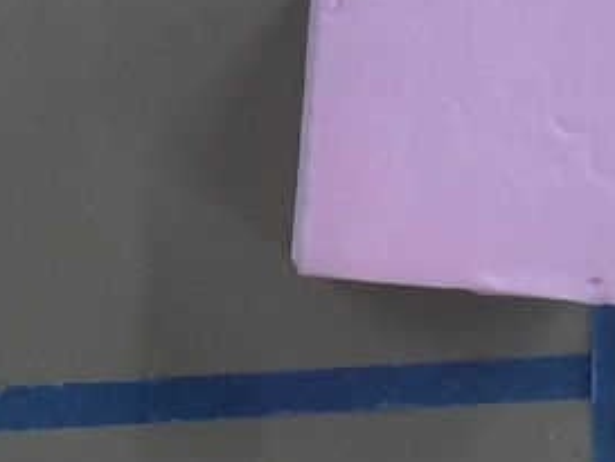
Query: Which of point [19, 224] and point [586, 104] is at the greater distance from the camera?
Result: point [19, 224]
Query: What distance is point [3, 249] from the camera at in mm? Just the number.
Result: 216
Query: Measure the straight-line distance from point [586, 104] to point [3, 249]. I need it in mm. Just the number.
Result: 120
Query: What's the depth of point [251, 393] in this frame in mm? Just the number.
Result: 219
Query: Looking at this photo, what's the depth of point [28, 12] in mm? Just the number.
Result: 216
Query: Could you estimate how far point [246, 391] is from the camera in mm? Just the number.
Result: 218
